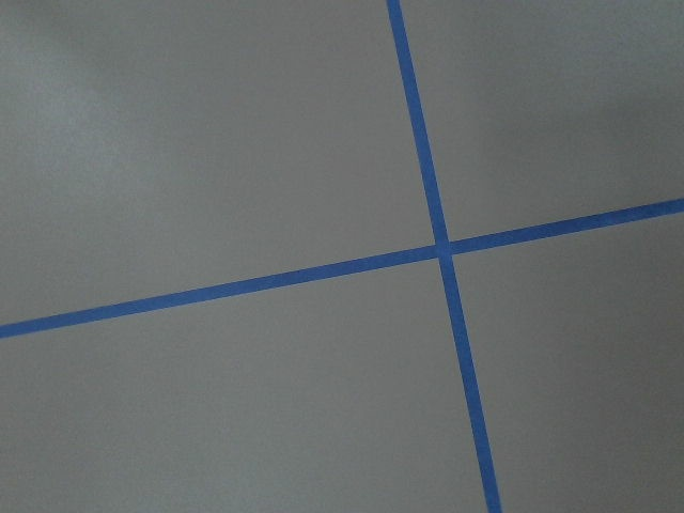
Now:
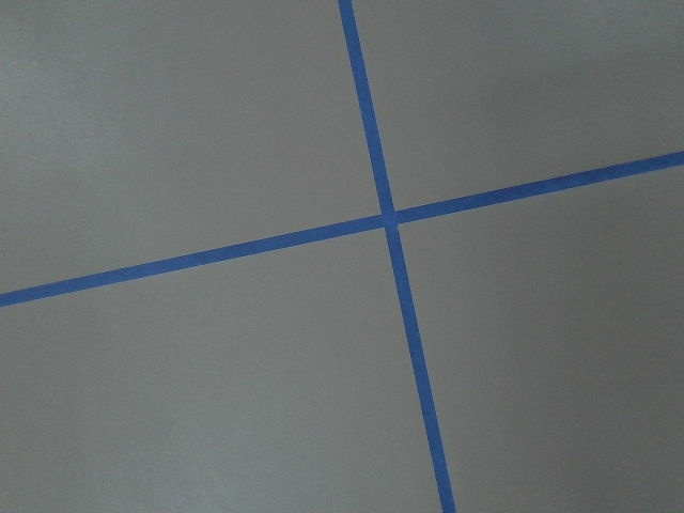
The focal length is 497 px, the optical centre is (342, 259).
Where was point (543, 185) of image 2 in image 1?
[593, 219]
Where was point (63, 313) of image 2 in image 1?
[110, 339]
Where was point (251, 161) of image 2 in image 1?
[306, 191]
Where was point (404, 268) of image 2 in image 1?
[457, 299]
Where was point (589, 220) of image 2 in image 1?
[638, 254]
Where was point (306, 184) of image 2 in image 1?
[360, 214]
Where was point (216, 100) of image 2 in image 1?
[273, 131]
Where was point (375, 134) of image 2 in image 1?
[429, 166]
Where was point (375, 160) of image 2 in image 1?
[429, 192]
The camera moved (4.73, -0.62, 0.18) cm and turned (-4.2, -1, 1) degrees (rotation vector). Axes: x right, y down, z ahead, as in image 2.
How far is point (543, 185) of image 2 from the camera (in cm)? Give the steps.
In image 1: (593, 219)
Lens distortion: small
With the camera's turn undone = (593, 219) rotated by (4.2, 1, -1) degrees = (605, 177)
Disparity in x = 605 - 543 = 62 px
Pixels from centre = 605 - 342 = 263 px
Depth = (focal length × move right - pixels from centre × move ahead) / disparity = (497 × 4.73 - 263 × 0.18) / 62 = (2350.81 - 47.34) / 62 = 2303.47 / 62 = 37.2 cm
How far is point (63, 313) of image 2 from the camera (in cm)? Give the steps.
In image 1: (110, 339)
Lens distortion: small
With the camera's turn undone = (110, 339) rotated by (4.2, 1, -1) degrees = (124, 305)
Disparity in x = 124 - 63 = 61 px
Pixels from centre = 124 - 342 = -218 px
Depth = (focal length × move right - pixels from centre × move ahead) / disparity = (497 × 4.73 - (-218) × 0.18) / 61 = (2350.81 - (-39.24)) / 61 = 2390.05 / 61 = 39.2 cm
